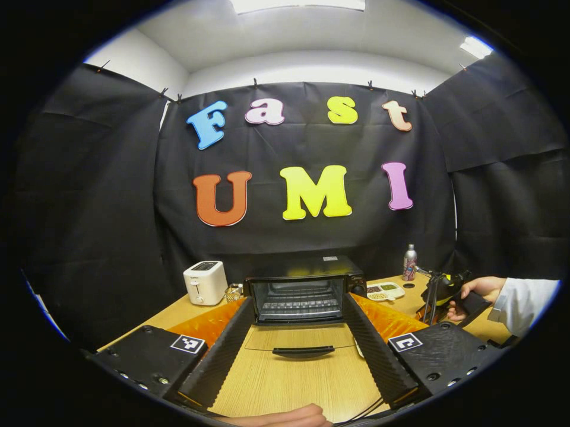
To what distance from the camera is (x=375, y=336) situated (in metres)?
0.07

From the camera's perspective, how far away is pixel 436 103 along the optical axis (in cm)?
72.3

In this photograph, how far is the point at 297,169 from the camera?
922 millimetres

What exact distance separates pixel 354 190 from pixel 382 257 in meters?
0.42

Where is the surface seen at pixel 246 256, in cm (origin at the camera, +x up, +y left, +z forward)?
(-23.9, 19.4, 89.9)

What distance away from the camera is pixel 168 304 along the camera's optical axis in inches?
31.78

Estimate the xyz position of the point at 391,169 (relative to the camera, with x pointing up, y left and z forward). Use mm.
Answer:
(268, -553, 857)

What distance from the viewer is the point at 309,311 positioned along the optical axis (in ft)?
1.65

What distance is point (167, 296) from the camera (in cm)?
82.5

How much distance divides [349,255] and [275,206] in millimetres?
454

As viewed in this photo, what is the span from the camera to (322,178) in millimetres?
912

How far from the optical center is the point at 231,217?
0.92 m

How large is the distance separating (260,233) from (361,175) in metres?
0.60

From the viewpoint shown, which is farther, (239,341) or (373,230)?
(373,230)

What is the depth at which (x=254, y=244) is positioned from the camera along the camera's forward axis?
0.90m

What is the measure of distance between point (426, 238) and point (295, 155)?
0.89 meters

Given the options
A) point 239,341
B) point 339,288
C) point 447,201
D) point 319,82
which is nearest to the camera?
point 239,341

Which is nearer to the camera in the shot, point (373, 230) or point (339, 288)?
point (339, 288)

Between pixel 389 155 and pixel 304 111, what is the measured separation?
55.4 centimetres

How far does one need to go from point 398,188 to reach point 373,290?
0.60 meters

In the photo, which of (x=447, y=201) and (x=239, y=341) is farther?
(x=447, y=201)

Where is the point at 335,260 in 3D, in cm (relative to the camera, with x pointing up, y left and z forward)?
(-17.8, -16.5, 59.7)

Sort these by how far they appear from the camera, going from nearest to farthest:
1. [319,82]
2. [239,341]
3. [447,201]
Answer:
1. [239,341]
2. [447,201]
3. [319,82]
